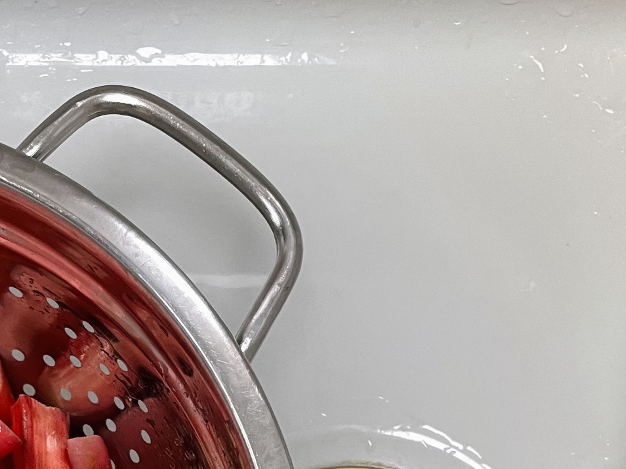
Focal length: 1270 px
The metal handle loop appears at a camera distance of 0.40m.
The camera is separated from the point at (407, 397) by 0.46m.
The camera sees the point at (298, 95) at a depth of 0.47m.
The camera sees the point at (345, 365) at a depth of 0.46m.
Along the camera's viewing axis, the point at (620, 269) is 0.47m out.
